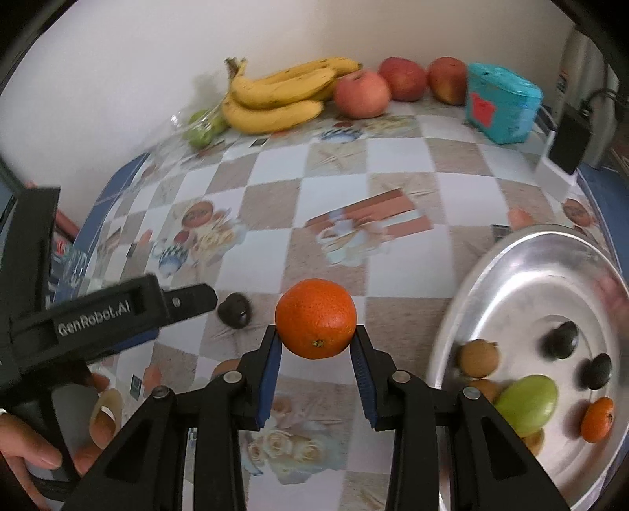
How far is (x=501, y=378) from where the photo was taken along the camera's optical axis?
0.112 meters

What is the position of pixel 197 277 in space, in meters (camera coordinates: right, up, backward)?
(-0.114, -0.007, -0.218)

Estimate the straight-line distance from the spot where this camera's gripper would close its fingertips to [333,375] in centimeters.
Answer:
4.0

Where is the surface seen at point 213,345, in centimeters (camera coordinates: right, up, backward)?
(-8.3, -6.2, -18.1)

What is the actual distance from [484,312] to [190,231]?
29.3cm

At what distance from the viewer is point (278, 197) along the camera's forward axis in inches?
9.11

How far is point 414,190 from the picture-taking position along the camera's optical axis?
0.192m

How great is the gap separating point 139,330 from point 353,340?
9.7 cm

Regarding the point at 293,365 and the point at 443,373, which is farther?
the point at 293,365

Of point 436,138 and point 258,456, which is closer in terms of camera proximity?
point 258,456

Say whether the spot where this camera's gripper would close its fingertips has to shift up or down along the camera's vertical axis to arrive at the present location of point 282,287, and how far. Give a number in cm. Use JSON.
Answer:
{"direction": "up", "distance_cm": 2.3}

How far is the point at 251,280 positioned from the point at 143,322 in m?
0.119

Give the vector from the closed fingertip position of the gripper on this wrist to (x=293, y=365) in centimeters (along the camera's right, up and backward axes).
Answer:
(-1.5, -2.9, -2.8)

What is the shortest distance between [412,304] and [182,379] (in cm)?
19.7

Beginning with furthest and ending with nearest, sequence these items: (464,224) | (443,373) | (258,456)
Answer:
(464,224), (258,456), (443,373)

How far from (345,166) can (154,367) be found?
27.8 centimetres

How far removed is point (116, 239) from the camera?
1.030 ft

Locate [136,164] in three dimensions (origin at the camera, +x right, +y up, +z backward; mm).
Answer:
(-474, 285, -471)

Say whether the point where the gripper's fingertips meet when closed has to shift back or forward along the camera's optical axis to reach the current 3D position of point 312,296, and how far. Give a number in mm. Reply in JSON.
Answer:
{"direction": "back", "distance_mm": 26}

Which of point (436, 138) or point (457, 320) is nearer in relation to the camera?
point (457, 320)

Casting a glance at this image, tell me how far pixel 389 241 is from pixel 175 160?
0.421m

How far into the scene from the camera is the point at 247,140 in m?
0.309

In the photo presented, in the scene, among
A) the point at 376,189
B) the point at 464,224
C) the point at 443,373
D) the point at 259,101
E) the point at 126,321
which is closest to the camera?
the point at 126,321

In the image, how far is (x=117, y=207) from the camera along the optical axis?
1.188ft

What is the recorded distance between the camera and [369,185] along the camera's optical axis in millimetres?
208

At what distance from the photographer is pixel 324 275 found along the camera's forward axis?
0.595ft

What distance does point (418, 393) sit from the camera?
0.219ft
